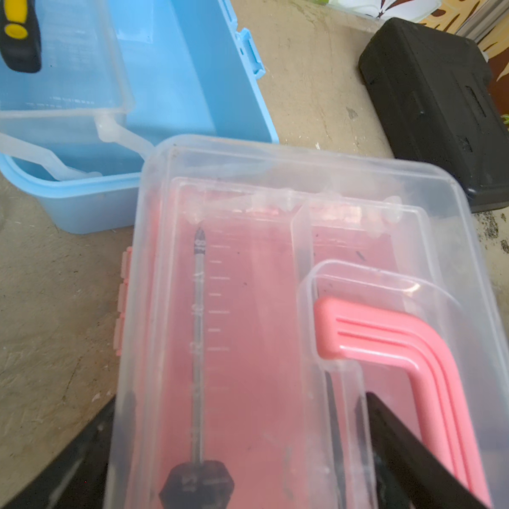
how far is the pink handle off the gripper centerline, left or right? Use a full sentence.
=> Measured left/right from the fingertips, the pink handle sits 43mm right.
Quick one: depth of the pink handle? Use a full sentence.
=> Measured from the camera, the pink handle is 108mm away.
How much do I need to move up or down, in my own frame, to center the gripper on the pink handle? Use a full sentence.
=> For the arm to point straight at the pink handle, its up/down shift in the gripper's own frame is 13mm up.
